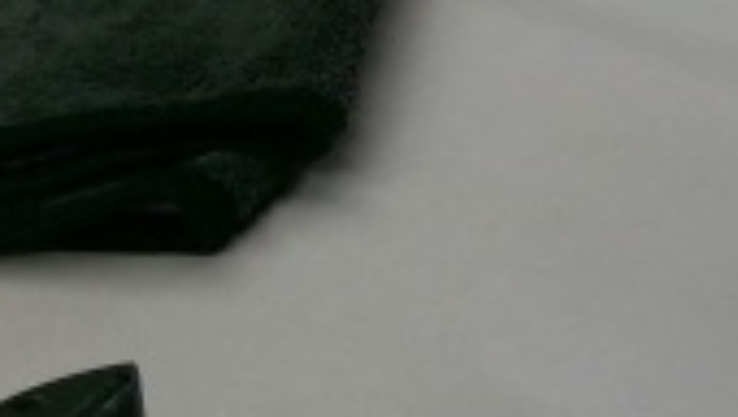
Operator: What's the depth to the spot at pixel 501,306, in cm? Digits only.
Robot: 17.4
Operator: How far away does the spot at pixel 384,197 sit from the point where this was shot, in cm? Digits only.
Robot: 20.6
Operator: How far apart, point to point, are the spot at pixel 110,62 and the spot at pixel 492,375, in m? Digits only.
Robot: 0.125
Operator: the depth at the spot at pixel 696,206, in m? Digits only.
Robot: 0.177
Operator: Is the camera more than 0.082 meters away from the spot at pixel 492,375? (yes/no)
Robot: Yes.
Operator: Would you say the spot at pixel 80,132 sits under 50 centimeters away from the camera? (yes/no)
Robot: Yes.
